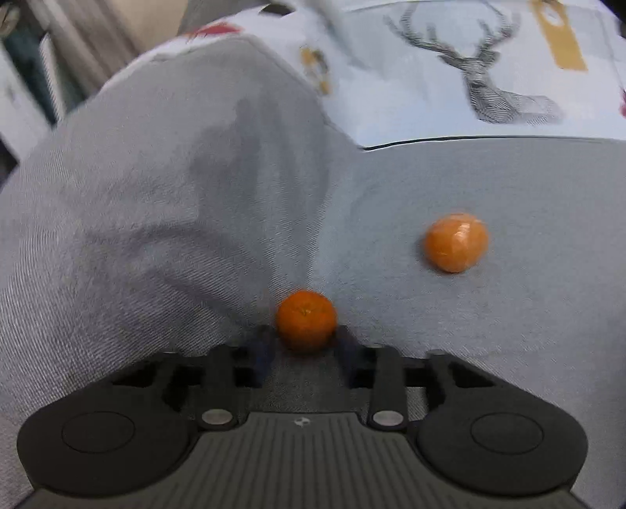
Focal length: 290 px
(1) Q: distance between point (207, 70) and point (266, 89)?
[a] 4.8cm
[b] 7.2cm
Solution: a
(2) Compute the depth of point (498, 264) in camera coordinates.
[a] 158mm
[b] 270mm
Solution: a
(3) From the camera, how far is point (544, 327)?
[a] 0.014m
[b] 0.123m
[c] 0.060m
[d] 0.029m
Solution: b
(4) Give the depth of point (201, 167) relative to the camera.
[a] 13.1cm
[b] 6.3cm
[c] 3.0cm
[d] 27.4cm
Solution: a
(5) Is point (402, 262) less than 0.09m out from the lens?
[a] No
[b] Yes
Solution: a
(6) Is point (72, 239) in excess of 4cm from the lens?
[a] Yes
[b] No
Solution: a
